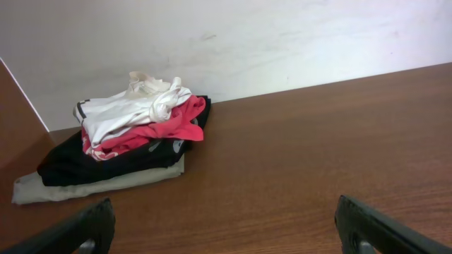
Distance-wise, which is closer to the fingertips: the white cloth located at <142, 106> or the dark garment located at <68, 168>? Reply in plain English.
In the comparison of the white cloth located at <142, 106> and the dark garment, the gripper's nearest is the white cloth.
